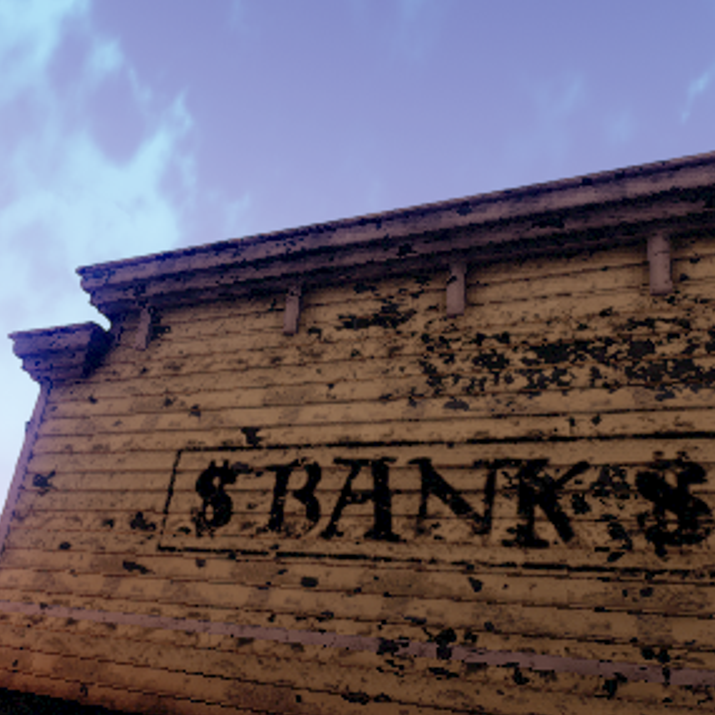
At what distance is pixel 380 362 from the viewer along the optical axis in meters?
7.43

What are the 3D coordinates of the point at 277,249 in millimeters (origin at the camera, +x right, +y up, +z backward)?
(-849, 1089, -8171)

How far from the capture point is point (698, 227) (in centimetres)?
664

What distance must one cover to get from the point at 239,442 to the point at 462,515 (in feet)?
7.77

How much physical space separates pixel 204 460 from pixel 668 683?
14.5 feet

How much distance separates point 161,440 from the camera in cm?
809

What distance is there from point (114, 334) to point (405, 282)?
11.7 feet

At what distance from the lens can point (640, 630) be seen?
18.3 feet

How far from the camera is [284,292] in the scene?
27.2ft

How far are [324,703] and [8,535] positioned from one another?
4246 mm

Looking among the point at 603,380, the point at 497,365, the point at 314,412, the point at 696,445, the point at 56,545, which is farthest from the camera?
the point at 56,545

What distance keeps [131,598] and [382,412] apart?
9.70 ft

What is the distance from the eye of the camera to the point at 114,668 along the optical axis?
280 inches

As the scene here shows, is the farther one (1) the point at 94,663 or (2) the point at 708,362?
(1) the point at 94,663

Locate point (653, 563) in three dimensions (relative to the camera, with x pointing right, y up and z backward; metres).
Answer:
(2.03, -1.44, -5.74)

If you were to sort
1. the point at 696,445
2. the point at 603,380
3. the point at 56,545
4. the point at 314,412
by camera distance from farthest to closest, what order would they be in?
the point at 56,545 → the point at 314,412 → the point at 603,380 → the point at 696,445

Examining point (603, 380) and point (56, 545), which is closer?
point (603, 380)

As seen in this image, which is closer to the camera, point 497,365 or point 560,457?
point 560,457

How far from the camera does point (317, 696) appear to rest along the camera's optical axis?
20.5ft

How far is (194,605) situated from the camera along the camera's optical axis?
7.07 metres

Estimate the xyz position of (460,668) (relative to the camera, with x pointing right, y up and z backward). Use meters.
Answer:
(0.73, -2.29, -5.91)

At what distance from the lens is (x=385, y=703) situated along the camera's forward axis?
19.7 ft

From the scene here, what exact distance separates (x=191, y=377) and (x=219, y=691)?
3176mm
